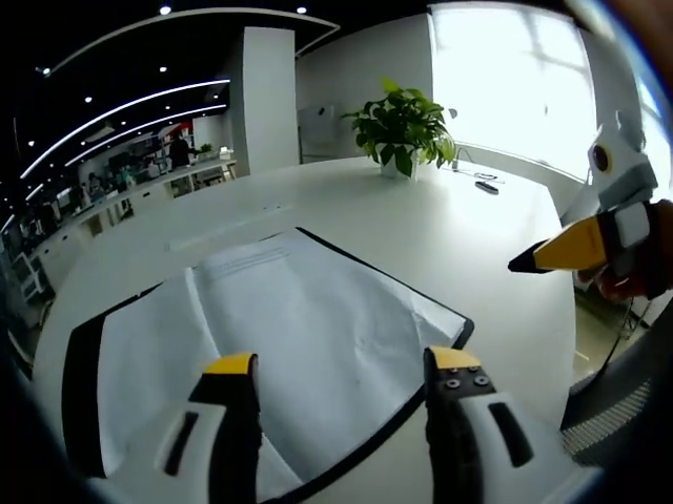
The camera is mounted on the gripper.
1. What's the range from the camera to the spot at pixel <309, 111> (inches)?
Maybe 118.3 inches.
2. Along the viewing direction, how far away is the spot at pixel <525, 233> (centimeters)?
36.3 centimeters.
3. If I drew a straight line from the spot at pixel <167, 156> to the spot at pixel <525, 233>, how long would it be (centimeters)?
Roughly 501.7 centimeters.
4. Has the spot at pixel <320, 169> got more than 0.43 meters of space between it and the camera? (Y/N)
Y
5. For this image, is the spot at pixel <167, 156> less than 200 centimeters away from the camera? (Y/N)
N
